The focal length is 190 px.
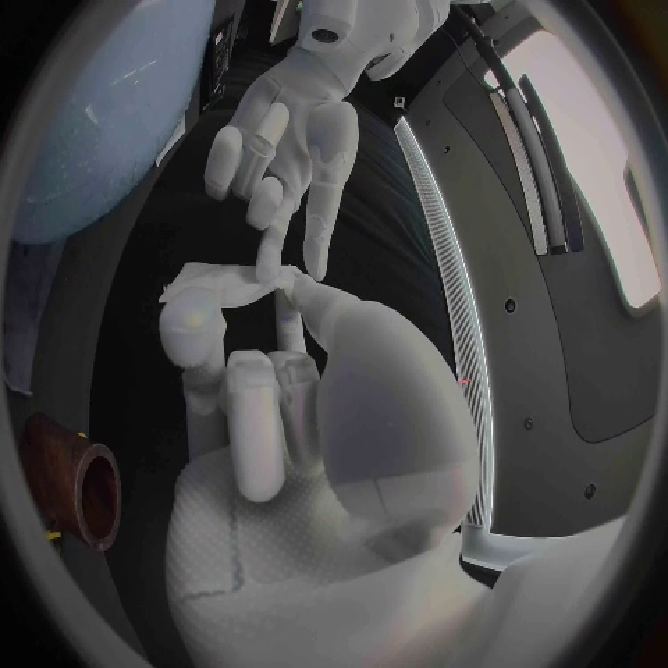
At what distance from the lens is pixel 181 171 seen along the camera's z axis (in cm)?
51.2

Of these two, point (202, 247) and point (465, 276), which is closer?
point (202, 247)

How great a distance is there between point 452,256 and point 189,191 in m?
1.605

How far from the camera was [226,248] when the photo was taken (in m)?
0.550

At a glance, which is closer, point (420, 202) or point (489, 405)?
point (489, 405)

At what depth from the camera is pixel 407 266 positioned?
3.404 ft

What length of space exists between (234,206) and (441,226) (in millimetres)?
1504

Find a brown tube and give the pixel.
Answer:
(77, 487)

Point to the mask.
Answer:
(223,283)

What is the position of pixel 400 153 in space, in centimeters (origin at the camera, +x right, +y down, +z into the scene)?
(80.0, -161.9, 165.4)

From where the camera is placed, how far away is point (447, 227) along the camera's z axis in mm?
1261

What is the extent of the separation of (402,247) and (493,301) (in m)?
0.688

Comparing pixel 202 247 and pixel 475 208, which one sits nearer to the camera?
pixel 202 247

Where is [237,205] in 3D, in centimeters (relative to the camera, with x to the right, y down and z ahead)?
(-34.7, -38.9, 59.9)

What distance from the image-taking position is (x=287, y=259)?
650mm

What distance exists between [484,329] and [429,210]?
3.120 feet

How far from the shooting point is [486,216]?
99.7cm

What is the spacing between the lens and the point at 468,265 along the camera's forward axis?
113.4 cm

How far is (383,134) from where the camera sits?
1621 mm
